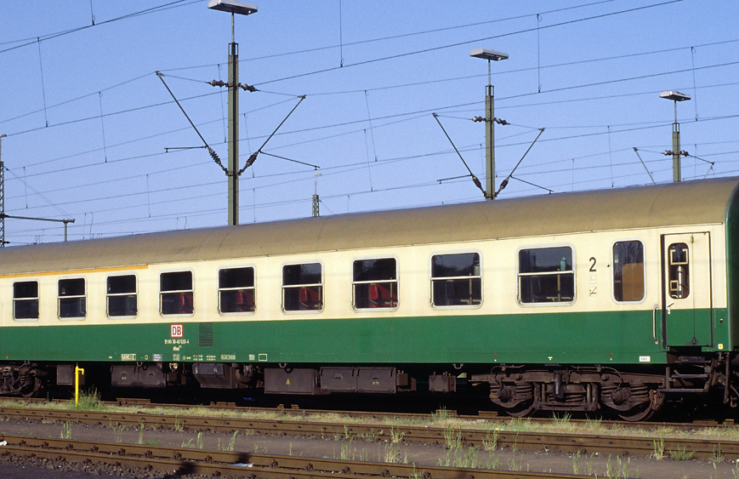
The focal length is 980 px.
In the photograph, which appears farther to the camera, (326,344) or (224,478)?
(326,344)

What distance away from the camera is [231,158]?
22.5 meters

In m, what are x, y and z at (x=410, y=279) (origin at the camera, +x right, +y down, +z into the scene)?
(0.71, 0.69, 16.93)

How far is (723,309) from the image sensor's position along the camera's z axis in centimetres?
1404

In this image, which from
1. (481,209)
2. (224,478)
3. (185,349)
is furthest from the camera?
(185,349)

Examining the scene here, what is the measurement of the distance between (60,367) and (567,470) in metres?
14.4

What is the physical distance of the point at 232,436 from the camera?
1555 cm

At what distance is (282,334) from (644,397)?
266 inches

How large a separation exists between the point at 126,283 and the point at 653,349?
1125 centimetres

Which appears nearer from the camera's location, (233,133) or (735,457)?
(735,457)

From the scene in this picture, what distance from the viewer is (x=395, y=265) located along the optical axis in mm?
17120

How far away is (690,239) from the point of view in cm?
1438

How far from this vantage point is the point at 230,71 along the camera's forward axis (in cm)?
2332

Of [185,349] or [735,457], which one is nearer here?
[735,457]

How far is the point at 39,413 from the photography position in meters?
19.4

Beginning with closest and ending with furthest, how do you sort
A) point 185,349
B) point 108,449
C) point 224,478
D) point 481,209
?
point 224,478, point 108,449, point 481,209, point 185,349

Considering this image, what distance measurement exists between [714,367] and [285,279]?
7.91 meters

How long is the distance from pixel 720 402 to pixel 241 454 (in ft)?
27.3

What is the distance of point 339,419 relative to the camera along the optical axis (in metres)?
17.9

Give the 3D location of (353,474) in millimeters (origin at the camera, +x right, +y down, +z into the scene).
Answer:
(-187, 2722, 11284)

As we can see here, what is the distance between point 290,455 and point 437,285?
4.71 m

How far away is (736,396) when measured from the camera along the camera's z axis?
14562mm

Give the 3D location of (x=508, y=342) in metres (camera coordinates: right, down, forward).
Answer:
(2.24, 1.67, 15.87)
